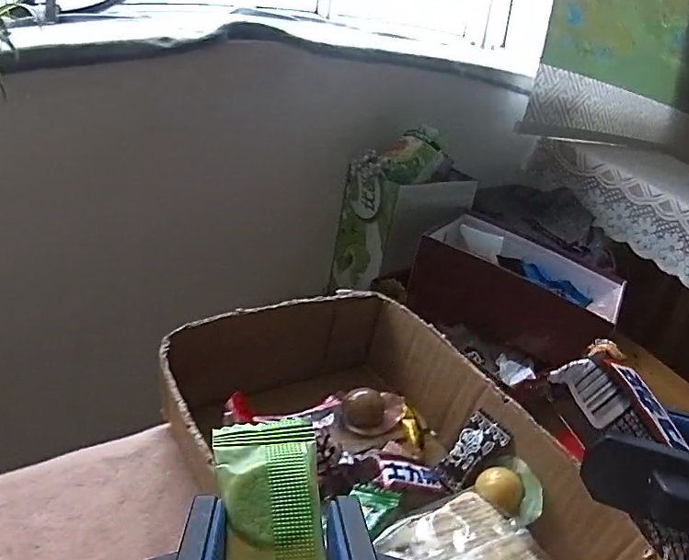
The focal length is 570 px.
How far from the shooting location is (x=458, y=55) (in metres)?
1.034

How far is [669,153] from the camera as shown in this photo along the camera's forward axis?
1618 millimetres

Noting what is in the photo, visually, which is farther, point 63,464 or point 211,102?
point 211,102

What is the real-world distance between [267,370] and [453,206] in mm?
646

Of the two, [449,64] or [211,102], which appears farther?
[449,64]

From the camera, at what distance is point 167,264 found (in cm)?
77.8

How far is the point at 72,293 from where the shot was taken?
2.277ft

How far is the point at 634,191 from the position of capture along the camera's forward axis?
1.047 m

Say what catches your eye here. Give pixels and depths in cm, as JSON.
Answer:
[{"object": "green snack packet", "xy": [271, 508], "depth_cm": 11.6}, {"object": "box", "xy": [249, 329], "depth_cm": 34.6}]

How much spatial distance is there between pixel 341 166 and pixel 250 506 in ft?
2.696

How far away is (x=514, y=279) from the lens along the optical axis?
767mm

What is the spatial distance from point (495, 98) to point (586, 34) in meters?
0.300

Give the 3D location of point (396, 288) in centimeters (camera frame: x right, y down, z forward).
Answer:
(8.2, 1.2, 89.1)

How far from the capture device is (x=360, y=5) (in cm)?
167.2

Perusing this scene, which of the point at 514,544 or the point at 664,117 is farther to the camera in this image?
the point at 664,117

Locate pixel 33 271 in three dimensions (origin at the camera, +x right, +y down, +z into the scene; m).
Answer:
(-0.392, -0.021, 0.645)

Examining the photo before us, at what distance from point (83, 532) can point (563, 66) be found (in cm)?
117.5

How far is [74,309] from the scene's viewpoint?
0.708 metres
